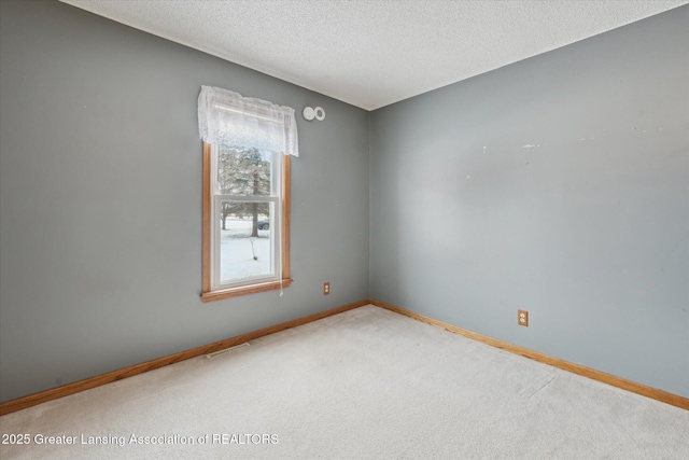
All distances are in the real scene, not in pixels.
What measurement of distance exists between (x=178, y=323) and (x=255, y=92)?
1.95 meters

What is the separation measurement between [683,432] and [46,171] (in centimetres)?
368

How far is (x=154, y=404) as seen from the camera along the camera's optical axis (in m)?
1.74

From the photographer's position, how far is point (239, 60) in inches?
96.7

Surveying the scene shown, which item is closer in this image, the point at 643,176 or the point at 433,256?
the point at 643,176

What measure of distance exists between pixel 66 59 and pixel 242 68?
1.13 meters

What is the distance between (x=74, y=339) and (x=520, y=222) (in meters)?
3.16

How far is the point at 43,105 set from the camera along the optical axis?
1.74 meters

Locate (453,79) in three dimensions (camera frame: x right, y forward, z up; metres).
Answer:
(0.98, 2.75, 1.35)

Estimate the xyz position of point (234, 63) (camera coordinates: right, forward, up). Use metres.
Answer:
(-0.89, 2.48, 1.35)

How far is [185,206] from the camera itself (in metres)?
2.25

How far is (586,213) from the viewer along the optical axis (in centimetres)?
211

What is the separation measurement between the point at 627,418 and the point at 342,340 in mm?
1826

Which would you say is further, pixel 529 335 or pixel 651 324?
pixel 529 335

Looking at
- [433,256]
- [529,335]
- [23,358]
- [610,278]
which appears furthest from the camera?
[433,256]

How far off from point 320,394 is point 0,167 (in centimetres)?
216

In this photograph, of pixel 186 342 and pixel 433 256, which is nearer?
pixel 186 342

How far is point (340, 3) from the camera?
179 cm

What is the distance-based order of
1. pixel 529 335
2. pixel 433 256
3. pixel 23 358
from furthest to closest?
pixel 433 256, pixel 529 335, pixel 23 358

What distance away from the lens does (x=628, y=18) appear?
1881 mm

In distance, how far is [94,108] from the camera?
74.6 inches

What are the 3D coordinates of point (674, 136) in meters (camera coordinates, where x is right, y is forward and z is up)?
(1.93, 1.79, 0.55)

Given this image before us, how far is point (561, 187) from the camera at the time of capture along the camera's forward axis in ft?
7.25
